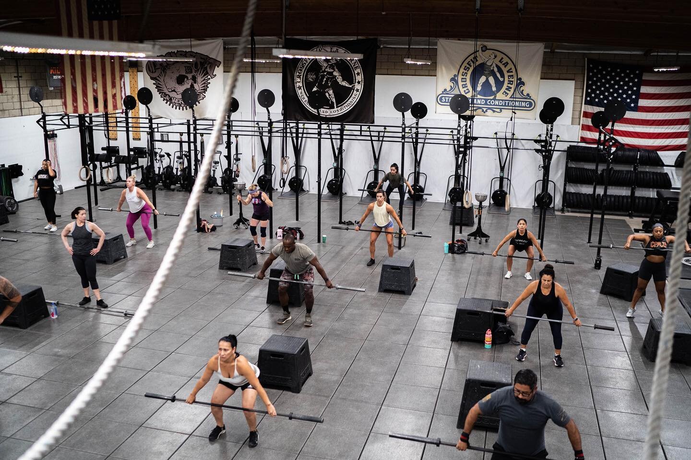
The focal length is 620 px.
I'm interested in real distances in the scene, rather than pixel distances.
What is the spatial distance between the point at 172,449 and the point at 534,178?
12.3 m

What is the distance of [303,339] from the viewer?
6.76 meters

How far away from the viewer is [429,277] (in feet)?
33.7

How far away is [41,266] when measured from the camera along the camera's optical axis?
34.2 feet

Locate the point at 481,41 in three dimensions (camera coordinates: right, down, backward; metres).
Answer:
(2.98, -4.15, -13.71)

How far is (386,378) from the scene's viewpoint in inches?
270

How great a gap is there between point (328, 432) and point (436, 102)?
31.1 feet

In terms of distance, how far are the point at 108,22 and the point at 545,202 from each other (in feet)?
26.9

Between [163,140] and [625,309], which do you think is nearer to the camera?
[625,309]

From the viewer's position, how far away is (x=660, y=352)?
1.44 m

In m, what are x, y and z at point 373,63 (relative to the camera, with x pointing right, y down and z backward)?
(0.61, -3.67, -13.69)

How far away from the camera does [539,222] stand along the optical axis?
46.0 feet

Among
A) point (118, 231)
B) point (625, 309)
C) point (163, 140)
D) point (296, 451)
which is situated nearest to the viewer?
point (296, 451)

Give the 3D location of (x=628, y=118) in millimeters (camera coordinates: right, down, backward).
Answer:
(6597, -2598, -14531)

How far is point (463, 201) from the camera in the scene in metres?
12.7

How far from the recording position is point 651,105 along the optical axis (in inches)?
565

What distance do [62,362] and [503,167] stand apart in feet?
36.8

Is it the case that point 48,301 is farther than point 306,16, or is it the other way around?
point 306,16

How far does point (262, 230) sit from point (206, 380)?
6123 mm

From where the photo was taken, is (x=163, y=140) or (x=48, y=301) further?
(x=163, y=140)

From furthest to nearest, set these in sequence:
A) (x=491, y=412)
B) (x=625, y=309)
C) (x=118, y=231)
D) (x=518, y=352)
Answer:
(x=118, y=231)
(x=625, y=309)
(x=518, y=352)
(x=491, y=412)

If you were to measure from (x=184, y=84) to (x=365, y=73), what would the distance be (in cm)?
488

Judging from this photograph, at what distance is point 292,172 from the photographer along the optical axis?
17172 mm
